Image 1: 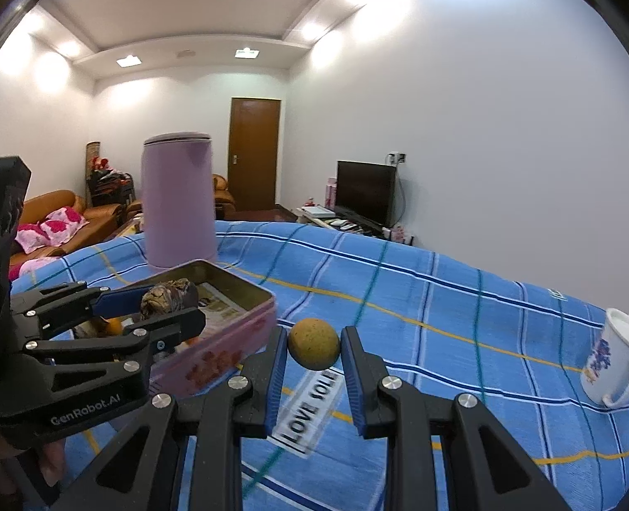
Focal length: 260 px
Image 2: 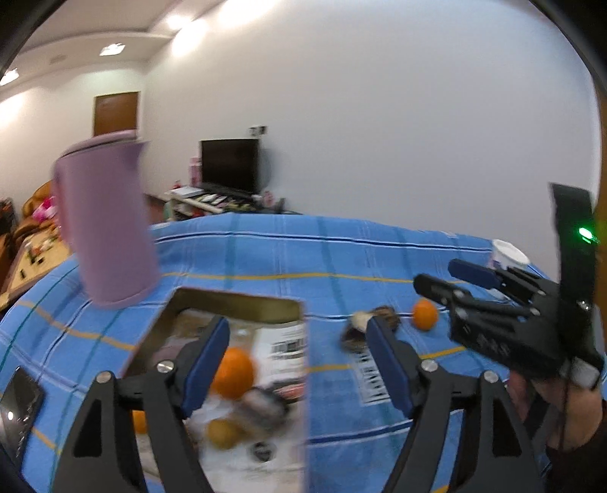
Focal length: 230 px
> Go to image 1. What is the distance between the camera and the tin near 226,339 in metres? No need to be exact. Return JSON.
{"estimate_m": 0.2}
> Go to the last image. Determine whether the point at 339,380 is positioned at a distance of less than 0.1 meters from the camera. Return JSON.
{"estimate": false}
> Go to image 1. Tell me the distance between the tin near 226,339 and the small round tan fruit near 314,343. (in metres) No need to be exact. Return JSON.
{"estimate_m": 0.1}
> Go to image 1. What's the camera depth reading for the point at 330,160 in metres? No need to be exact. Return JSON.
{"estimate_m": 2.7}
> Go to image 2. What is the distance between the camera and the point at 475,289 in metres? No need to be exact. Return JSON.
{"estimate_m": 0.4}
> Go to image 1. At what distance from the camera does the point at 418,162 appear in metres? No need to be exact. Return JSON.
{"estimate_m": 1.6}
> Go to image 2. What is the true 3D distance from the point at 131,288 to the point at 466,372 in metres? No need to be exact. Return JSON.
{"estimate_m": 0.4}
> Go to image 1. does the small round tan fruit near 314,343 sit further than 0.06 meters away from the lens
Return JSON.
{"estimate": true}
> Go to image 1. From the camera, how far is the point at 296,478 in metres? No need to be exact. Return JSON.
{"estimate_m": 0.1}
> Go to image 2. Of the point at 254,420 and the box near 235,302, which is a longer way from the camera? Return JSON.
{"estimate": "box near 235,302"}
